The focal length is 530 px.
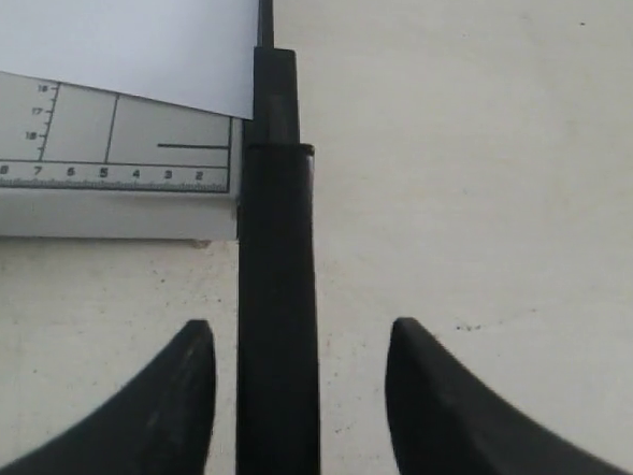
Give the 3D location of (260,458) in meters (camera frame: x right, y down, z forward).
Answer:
(-0.010, 0.040, 0.099)

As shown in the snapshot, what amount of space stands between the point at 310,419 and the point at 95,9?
17.6 cm

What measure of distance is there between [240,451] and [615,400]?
0.155m

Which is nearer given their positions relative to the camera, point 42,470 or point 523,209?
point 42,470

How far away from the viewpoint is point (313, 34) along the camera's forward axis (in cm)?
25.8

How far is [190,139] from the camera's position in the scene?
17.8cm

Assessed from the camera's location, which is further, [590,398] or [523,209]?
[523,209]

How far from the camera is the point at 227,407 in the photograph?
8.9 centimetres

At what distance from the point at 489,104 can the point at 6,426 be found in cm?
23.1

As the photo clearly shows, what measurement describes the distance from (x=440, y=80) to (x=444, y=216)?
75 millimetres

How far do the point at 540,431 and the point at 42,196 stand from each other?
0.497 ft

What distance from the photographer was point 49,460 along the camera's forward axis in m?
0.066

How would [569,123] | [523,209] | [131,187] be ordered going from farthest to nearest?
[569,123], [523,209], [131,187]

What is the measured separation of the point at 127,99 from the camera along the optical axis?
182mm

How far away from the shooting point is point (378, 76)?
25.1 cm

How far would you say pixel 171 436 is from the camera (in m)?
0.073

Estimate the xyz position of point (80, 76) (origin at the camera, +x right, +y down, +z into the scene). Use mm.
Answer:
(-83, -56, 184)

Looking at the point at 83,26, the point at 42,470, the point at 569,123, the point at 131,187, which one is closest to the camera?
the point at 42,470

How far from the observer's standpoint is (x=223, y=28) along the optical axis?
0.203m

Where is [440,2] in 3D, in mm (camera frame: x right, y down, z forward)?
(65, -124, 279)

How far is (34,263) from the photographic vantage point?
0.626ft

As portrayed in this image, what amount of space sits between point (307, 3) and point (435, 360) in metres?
0.224

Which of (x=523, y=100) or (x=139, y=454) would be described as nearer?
(x=139, y=454)
